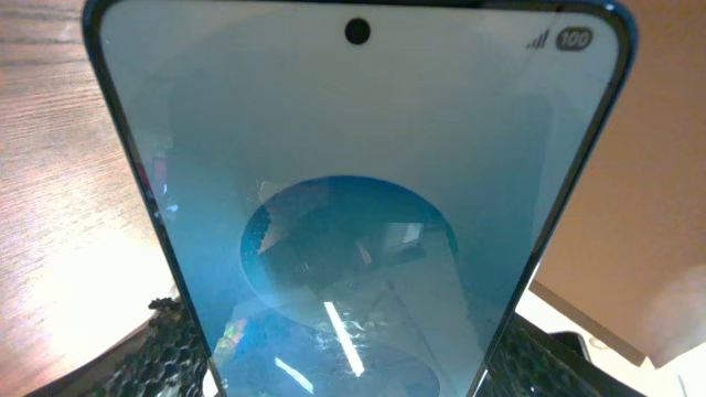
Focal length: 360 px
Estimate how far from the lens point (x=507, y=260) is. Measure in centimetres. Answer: Point (x=507, y=260) sits about 7.9cm away.
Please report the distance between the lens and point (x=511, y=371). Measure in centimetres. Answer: It's roughly 8.8cm from the lens.
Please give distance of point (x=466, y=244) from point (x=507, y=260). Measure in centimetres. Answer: I get 1.1cm.
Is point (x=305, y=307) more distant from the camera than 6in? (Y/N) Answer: N.
